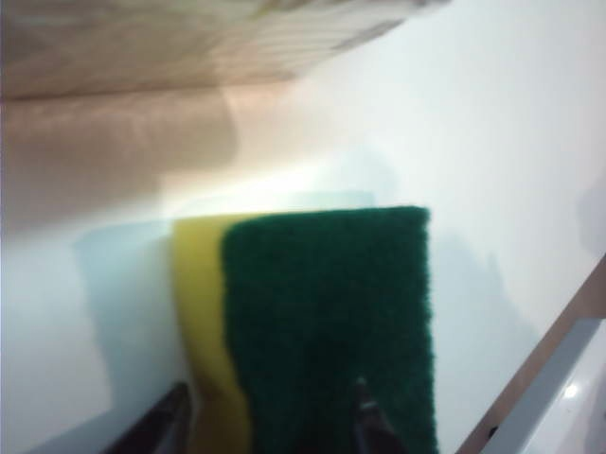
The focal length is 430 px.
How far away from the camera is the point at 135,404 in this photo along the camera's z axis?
97 millimetres

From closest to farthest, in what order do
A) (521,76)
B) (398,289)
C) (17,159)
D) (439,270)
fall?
(17,159) → (398,289) → (439,270) → (521,76)

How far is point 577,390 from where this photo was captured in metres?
0.308

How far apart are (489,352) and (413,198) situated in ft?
0.308

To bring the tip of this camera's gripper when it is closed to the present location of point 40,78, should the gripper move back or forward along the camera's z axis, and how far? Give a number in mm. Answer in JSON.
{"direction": "back", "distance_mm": 20}

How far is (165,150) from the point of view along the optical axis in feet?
0.335

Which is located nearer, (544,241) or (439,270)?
(439,270)

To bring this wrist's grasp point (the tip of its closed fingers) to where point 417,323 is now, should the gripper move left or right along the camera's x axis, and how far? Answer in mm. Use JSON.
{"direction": "right", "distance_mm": 39}

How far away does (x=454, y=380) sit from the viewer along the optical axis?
18.6 centimetres

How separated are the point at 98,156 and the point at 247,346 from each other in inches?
2.03

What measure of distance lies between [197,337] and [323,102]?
0.082 meters

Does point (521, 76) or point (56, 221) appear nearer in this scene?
point (56, 221)

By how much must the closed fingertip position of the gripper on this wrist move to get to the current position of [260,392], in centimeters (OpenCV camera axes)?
(-0.1, -0.5, -0.8)

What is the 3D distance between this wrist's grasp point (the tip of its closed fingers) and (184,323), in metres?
0.027

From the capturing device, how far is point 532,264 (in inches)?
9.64

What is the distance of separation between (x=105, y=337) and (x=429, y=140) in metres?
0.139

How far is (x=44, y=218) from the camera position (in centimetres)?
8.6

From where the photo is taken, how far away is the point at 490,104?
0.213m

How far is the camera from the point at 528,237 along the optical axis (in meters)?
0.241

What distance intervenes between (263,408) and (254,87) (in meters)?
0.082

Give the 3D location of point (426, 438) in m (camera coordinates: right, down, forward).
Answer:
(0.033, 0.061, 0.125)

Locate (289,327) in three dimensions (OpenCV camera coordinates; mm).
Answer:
(-5, 21, 90)

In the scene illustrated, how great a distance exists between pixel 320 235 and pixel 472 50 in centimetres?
15.5

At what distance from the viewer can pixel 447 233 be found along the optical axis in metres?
0.186

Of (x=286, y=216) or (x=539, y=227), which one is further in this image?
(x=539, y=227)

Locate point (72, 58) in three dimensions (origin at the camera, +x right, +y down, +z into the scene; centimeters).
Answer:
(-3.9, -2.8, 7.0)

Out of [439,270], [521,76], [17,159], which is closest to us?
[17,159]
